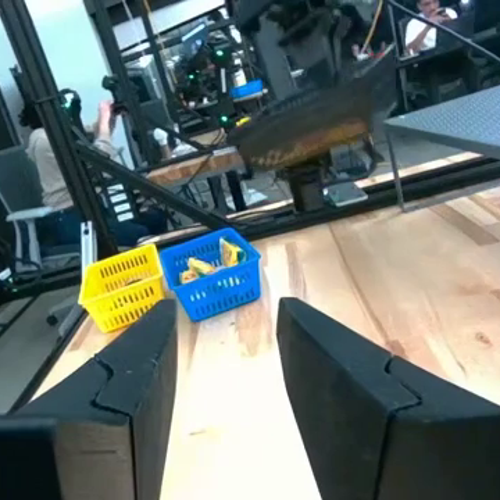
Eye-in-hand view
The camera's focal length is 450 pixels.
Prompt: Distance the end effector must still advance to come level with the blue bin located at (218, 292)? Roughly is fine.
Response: The blue bin located at (218, 292) is 39 centimetres ahead.

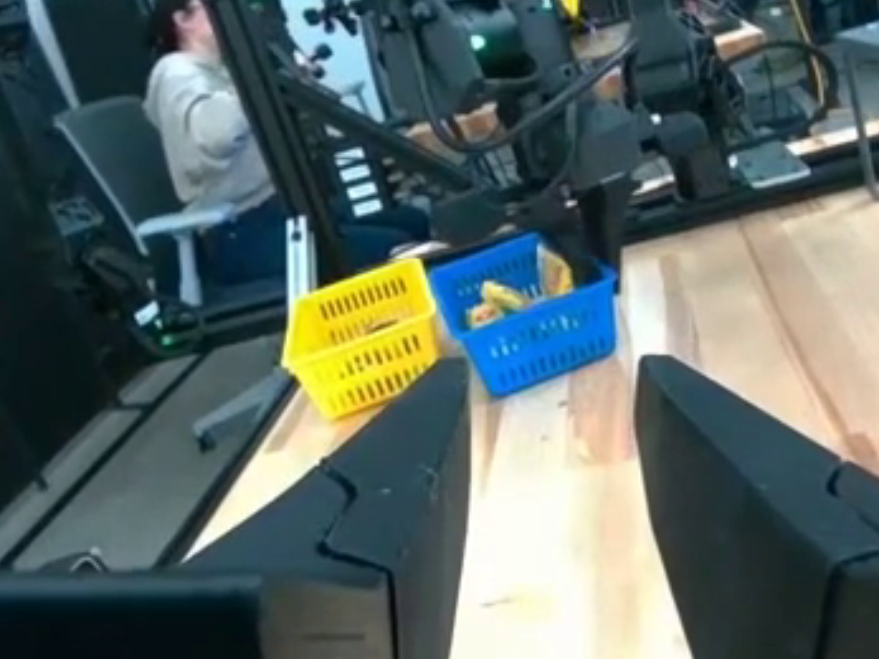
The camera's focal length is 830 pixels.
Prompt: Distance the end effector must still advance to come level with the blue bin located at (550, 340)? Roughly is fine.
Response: The blue bin located at (550, 340) is 39 centimetres ahead.

